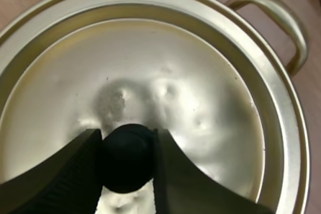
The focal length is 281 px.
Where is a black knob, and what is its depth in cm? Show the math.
Position in the image: (127, 160)
Edge pixels: (126, 125), (126, 193)
Size in the image = 193 - 125 = 68 px
True size ≈ 2.8 cm
Depth = focal length · true size / size in the image = 281 · 2.8 / 68 = 11.6 cm
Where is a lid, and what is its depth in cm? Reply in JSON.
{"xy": [139, 71], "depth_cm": 14.9}
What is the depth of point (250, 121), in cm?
14.7
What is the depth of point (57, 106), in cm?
14.7
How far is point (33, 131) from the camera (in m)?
0.15
